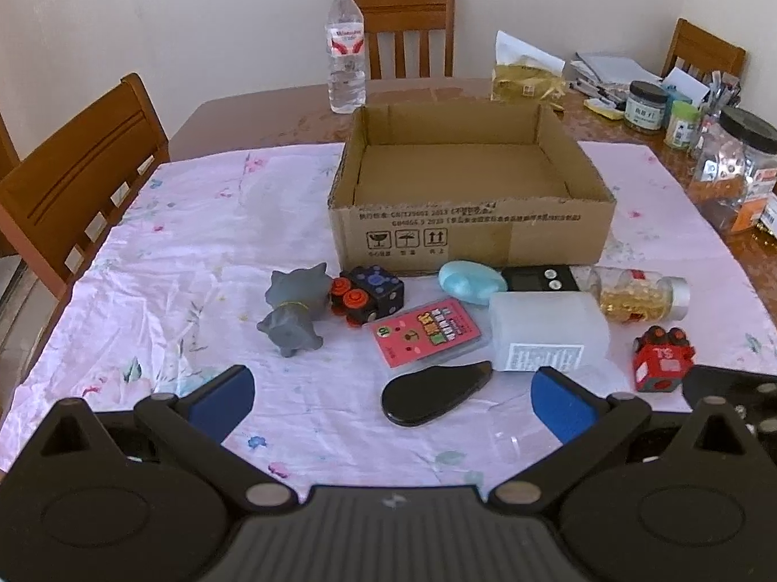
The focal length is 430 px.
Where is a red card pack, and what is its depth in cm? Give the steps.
Pixel: (421, 332)
Endpoints: (379, 347), (469, 316)
Span in the image = sqrt((469 - 379)**2 + (347 - 316)**2) = 95 px
Physical span ~ 7.7 cm
Distance from the camera = focal length * physical span / span in the image = 430 * 7.7 / 95 = 34.9 cm
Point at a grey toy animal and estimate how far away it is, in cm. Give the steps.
Pixel: (298, 296)
Endpoints: (286, 357), (300, 269)
Span in the image = sqrt((300 - 286)**2 + (357 - 269)**2) = 89 px
Physical span ~ 7.3 cm
Distance from the camera = focal length * physical span / span in the image = 430 * 7.3 / 89 = 35.3 cm
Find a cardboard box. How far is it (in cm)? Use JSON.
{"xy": [478, 180], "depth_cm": 48.6}
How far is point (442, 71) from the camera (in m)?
1.34
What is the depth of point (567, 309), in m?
0.29
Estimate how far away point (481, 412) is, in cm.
28.7
